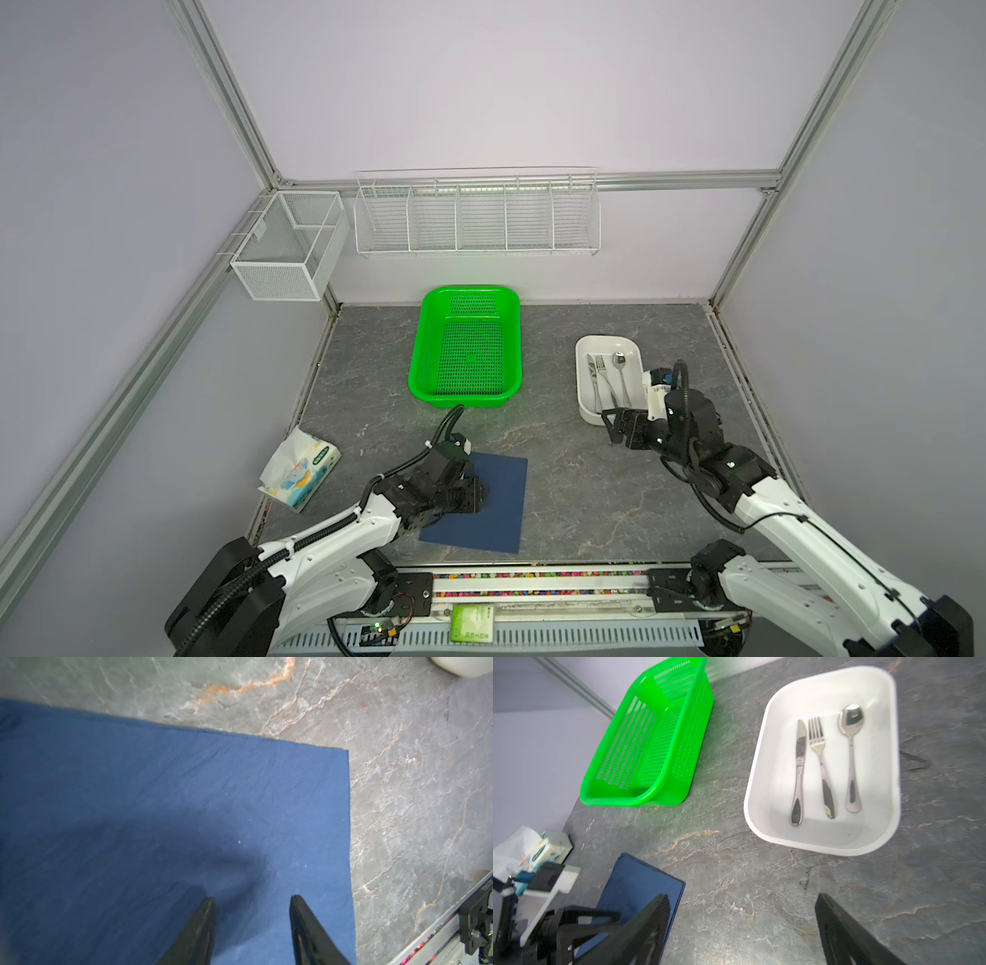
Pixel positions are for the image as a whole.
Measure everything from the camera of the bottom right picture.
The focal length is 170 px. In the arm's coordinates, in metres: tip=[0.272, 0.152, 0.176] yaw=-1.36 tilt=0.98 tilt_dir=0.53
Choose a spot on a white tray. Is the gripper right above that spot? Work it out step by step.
White tray: pixel (755, 776)
Going straight down, the gripper lands at: (791, 897)
Offset right in the image ≈ -0.023 m
Offset up in the image ≈ 0.147 m
Image right, in the arm's axes = (cos(yaw), sin(yaw)) = (cos(-1.36), sin(-1.36)) = (0.209, -0.978)
Image up, in the arm's axes = (-sin(yaw), cos(yaw)) = (0.978, 0.209)
Move = offset right × image right + offset up × image up = -0.023 × (0.209, -0.978) + 0.147 × (0.978, 0.209) = (0.139, 0.053) m
New position = tip + move = (0.272, 0.152) + (0.139, 0.053) = (0.411, 0.205) m
Distance to move = √(0.139² + 0.053²) = 0.149 m
Lined up (within 0.02 m)? 0.149 ≥ 0.02, so no
